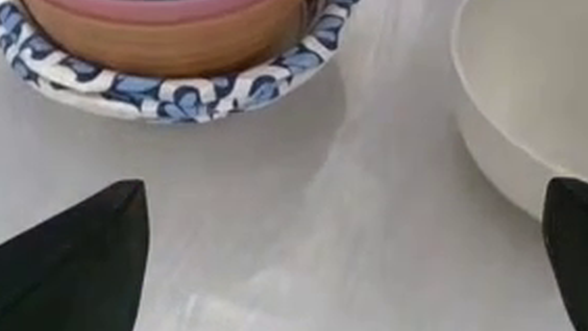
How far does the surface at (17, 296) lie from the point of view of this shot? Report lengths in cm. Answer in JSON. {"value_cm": 7}
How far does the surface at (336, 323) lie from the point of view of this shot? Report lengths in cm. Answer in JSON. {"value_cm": 29}
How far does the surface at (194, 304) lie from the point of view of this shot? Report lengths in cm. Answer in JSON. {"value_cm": 29}
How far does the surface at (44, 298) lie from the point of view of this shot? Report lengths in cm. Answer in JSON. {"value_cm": 7}
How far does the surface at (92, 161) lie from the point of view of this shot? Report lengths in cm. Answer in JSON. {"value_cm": 34}
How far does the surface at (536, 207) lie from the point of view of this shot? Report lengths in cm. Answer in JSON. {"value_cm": 29}
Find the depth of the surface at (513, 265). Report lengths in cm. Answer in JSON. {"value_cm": 31}
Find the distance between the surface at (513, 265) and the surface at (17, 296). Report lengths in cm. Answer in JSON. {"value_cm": 28}
